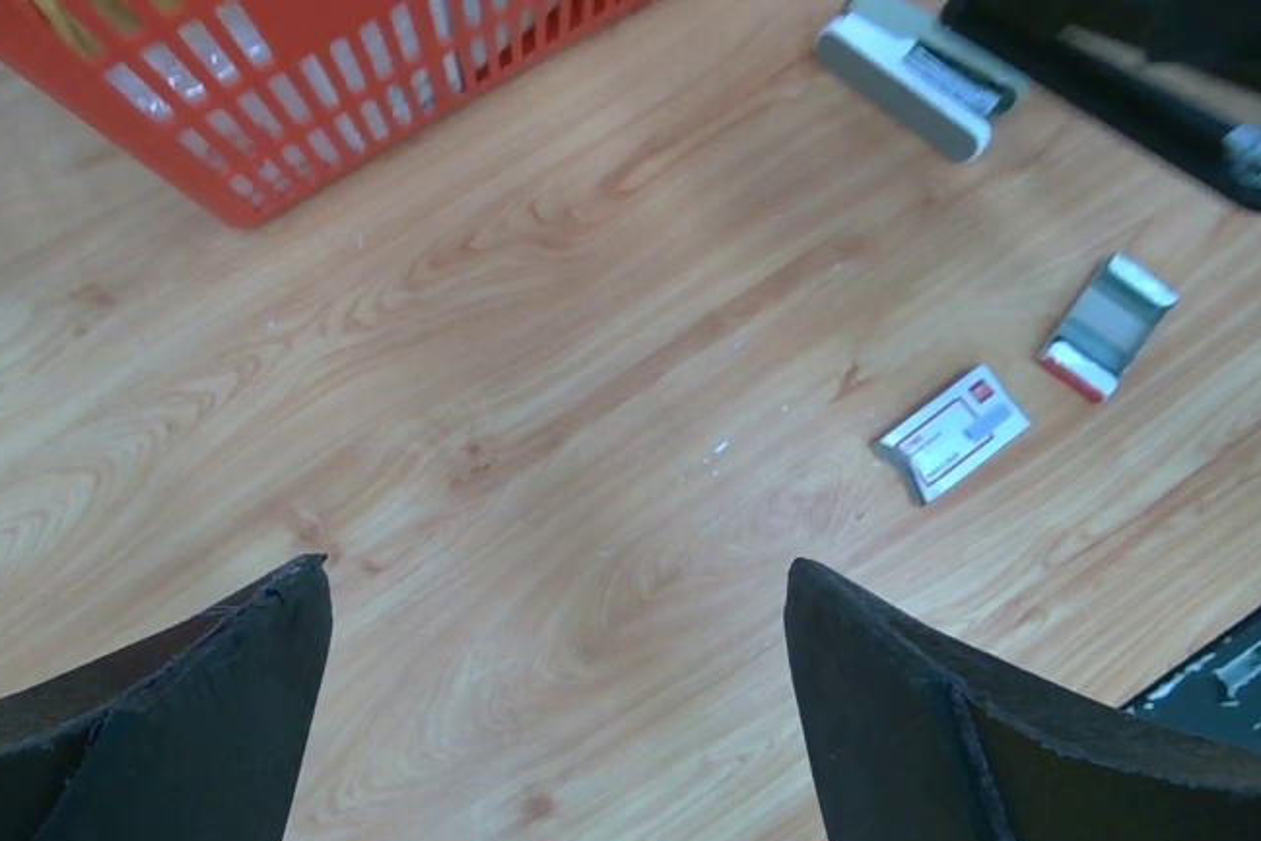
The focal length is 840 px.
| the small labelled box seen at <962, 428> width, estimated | 4.0 cm |
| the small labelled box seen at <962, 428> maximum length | 6.7 cm |
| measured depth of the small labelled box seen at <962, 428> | 41.5 cm |
